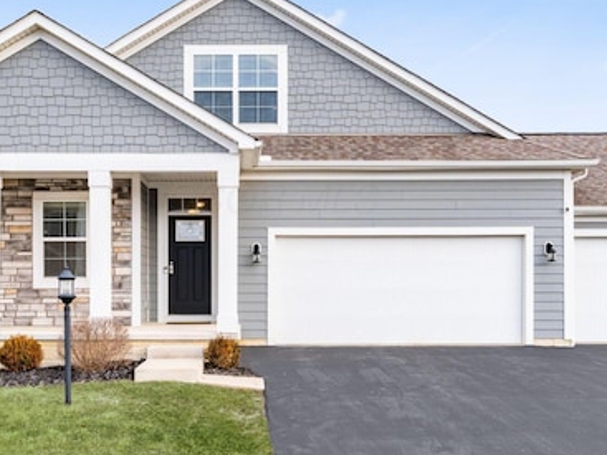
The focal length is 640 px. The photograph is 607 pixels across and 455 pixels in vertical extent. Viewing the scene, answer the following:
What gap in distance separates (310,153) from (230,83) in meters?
2.44

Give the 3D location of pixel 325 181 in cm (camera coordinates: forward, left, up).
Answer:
(1136, -37, 83)

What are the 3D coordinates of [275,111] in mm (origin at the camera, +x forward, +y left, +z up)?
(12619, 568, 2310)

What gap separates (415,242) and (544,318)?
263 centimetres

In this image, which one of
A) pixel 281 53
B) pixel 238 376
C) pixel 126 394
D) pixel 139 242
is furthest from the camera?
pixel 281 53

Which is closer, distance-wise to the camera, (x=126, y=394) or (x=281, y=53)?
(x=126, y=394)

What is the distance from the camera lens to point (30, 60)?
370 inches

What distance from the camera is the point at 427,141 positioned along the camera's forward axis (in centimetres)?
1235

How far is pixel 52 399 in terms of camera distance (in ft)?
22.4

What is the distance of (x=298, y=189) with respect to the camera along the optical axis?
11.3 meters

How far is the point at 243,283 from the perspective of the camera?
11.3 m

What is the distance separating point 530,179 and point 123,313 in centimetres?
744

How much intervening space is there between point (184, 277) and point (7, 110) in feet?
13.8

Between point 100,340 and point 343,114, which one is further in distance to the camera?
point 343,114

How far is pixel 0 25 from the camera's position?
30.4 feet

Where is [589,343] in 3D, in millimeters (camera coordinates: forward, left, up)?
(12173, -5253, -2116)

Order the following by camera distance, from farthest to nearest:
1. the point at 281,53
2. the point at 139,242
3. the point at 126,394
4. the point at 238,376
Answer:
the point at 281,53, the point at 139,242, the point at 238,376, the point at 126,394

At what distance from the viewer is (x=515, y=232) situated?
37.9 ft

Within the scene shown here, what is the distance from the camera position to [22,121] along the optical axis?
9.44 metres

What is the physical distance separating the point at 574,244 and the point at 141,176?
803 centimetres

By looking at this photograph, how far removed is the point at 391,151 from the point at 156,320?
5.23 metres

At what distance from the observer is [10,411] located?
641 centimetres
